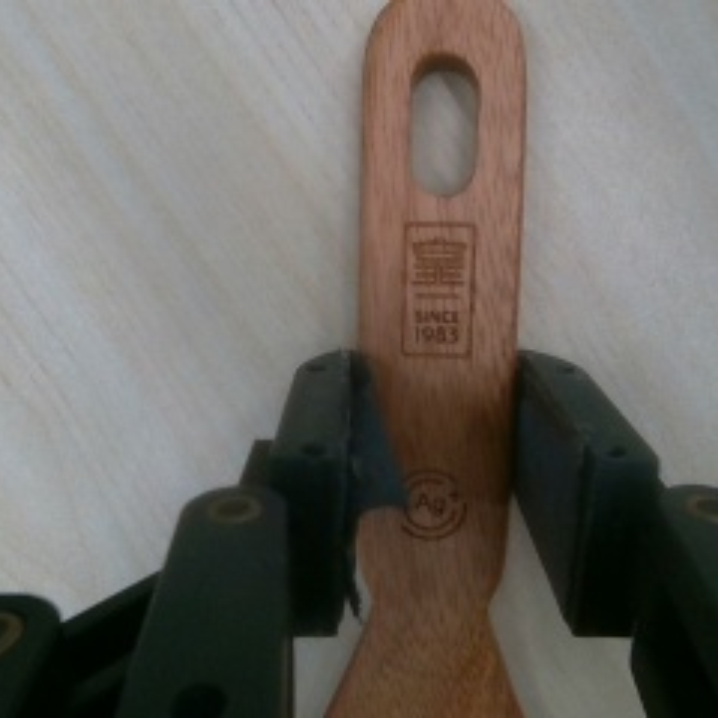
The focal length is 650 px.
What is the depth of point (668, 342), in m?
0.117
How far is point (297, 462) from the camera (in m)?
0.072
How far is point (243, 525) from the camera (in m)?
0.066
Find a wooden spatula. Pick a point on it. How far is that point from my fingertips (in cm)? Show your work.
Where the fingertips would meet: at (424, 396), depth ≈ 11.2 cm
Wooden spatula: at (438, 300), depth ≈ 9.4 cm
Forward = object depth − fingertip depth = 9.4 − 11.2 = -1.8 cm
Right of the fingertips ≈ 0.1 cm
Down from the fingertips ≈ -1.5 cm
Distance = √(forward² + right² + down²) = √((-1.8)² + 0.1² + (-1.5)²) = 2.3 cm
